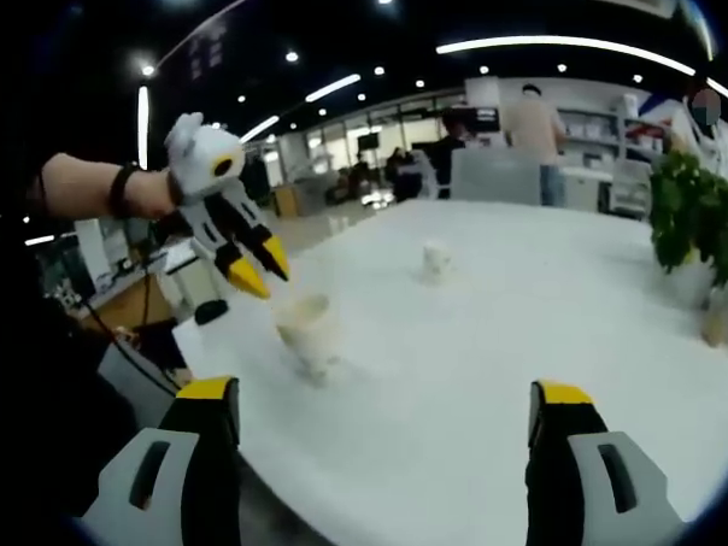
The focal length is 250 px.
how much behind the white bench at (x=502, y=375) is point (x=564, y=141)
Report lengths in m.
1.28
how much behind point (x=479, y=151) is point (x=279, y=206)
Report lengths in m.
4.41
how much behind point (x=538, y=127) is point (x=312, y=106)
Report lengths in m.
3.62
Which object has the greater depth, point (x=410, y=286) or point (x=534, y=115)?
point (x=534, y=115)
Point (x=479, y=151) to the white bench at (x=502, y=375), how far in m?
1.10
What is the true 3D distance from point (x=538, y=127) to point (x=534, y=115) in m?
0.11
Based on this photo, what's the distance between point (x=564, y=141) and point (x=410, y=286) in m?
2.34
